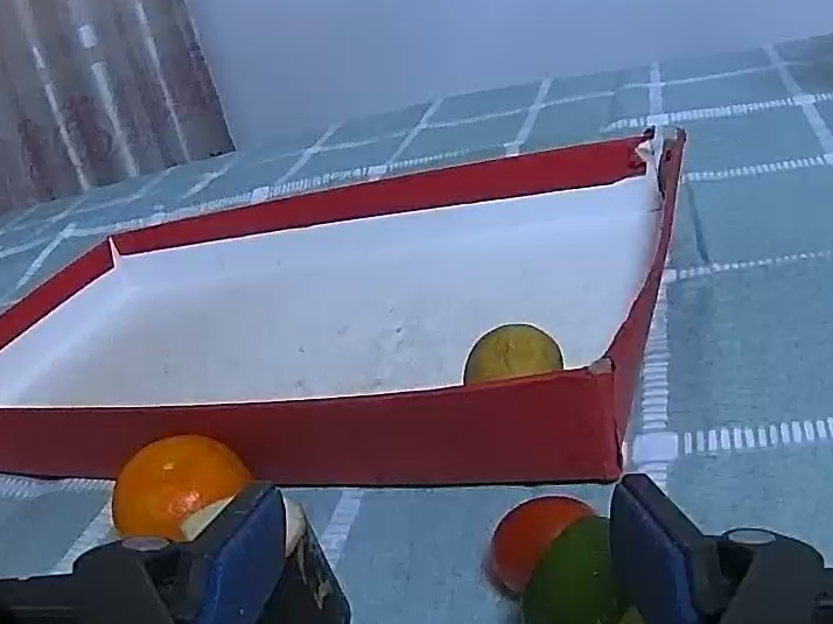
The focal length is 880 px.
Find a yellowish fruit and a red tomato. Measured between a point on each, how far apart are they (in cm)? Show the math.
Yellowish fruit: pixel (513, 348), depth ≈ 25.7 cm
Red tomato: pixel (526, 532), depth ≈ 19.4 cm
Difference in the image plane ≈ 3.8 cm
Depth difference = 25.7 - 19.4 = 6.3 cm
Straight-line distance = sqrt(difference in the image plane^2 + depth difference^2) = sqrt(3.8^2 + 6.3^2) = 7.4 cm
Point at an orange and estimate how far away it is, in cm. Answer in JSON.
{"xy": [169, 479], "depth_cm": 23.2}
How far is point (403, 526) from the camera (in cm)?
23.7
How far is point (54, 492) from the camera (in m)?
0.30
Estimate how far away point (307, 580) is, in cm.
19.3
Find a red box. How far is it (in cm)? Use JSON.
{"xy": [306, 331], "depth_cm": 36.6}
